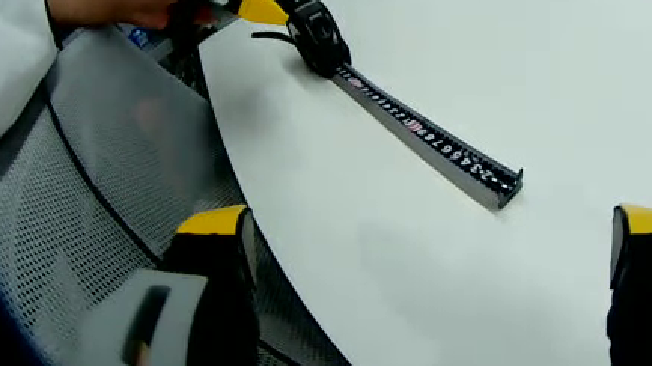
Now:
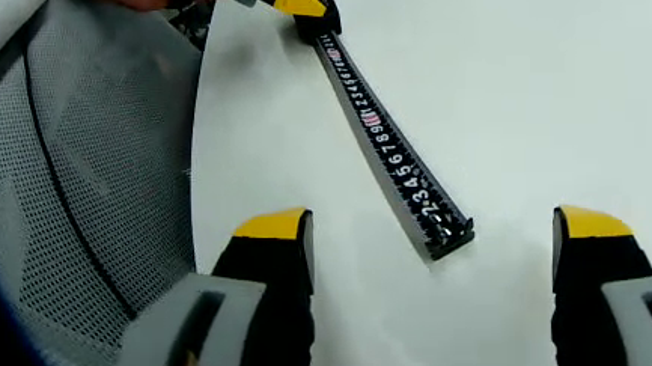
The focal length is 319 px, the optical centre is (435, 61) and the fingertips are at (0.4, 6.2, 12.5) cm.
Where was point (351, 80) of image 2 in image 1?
[382, 100]
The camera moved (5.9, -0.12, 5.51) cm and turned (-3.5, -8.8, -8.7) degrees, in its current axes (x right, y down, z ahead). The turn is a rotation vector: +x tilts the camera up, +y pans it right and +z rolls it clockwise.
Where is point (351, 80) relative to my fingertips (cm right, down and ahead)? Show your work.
Same point in image 1: (382, 100)
Lens distortion: small
Corrected for the turn = (382, 100) rotated by (3.5, 8.8, 8.7) degrees = (428, 75)
Disparity in x = 428 - 351 = 77 px
Pixels from centre = 428 - 435 = -7 px
Depth = (focal length * move right - pixels from centre * move ahead) / disparity = (319 * 5.9 - (-7) * 5.51) / 77 = (1882.1 - (-38.57)) / 77 = 1920.67 / 77 = 24.9 cm
Right of the camera = (x - centre x) * depth / focal length = (351 - 435) * 24.9 / 319 = -6.6 cm
Down from the camera = (y - centre y) * depth / focal length = (80 - 61) * 24.9 / 319 = 1.5 cm
From the fingertips = (right, down, depth) - fingertips = (-6.6, 1.5, 24.9) - (0.4, 6.2, 12.5) = (-7.0, -4.7, 12.4) cm
Is that point where the fingertips would close? no
